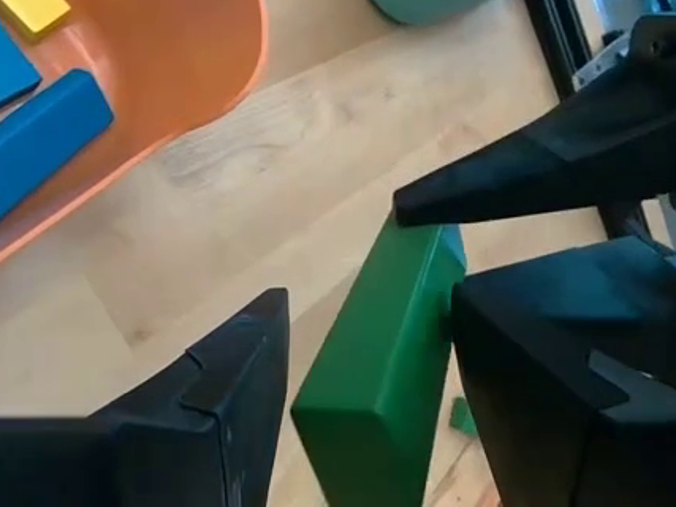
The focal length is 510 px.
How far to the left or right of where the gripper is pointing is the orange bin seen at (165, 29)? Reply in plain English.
Lining my fingers up with the orange bin seen at (165, 29) takes a sideways move of 3 inches left.
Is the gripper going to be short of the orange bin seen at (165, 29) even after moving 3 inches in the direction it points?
Yes.
